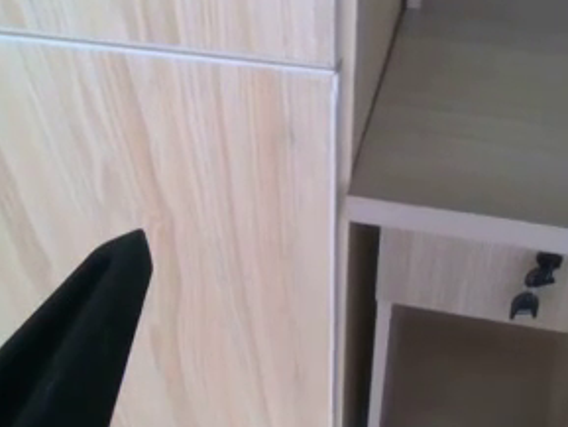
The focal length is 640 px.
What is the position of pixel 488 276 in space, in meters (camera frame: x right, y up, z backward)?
(0.182, -0.058, -0.565)

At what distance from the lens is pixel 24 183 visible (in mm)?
595

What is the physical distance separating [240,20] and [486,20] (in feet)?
1.25

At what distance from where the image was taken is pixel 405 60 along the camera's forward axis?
26.36 inches

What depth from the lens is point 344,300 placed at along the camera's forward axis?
24.07 inches

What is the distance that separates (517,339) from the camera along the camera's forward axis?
40.16 inches

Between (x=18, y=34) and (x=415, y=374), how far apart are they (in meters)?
0.73

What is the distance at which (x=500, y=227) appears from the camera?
522 mm

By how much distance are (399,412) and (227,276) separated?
0.46 meters

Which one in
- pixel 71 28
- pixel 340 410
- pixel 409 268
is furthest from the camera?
pixel 340 410

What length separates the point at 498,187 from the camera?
1.793 feet

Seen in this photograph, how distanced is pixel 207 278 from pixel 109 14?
259 millimetres

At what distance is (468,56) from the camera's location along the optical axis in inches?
26.92

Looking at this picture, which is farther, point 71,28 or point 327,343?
point 327,343

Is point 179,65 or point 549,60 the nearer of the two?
point 179,65

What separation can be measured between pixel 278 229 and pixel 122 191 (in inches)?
5.38

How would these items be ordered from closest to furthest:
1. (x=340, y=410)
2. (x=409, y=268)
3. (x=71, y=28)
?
(x=71, y=28)
(x=409, y=268)
(x=340, y=410)

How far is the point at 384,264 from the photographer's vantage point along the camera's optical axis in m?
0.59

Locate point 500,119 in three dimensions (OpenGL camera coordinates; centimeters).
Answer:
(20.3, 8.7, -61.0)

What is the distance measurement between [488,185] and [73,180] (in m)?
0.35

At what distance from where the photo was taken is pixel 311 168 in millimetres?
522

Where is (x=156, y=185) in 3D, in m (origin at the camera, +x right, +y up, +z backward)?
(-0.106, 0.020, -0.562)

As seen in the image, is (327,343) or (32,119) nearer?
(32,119)
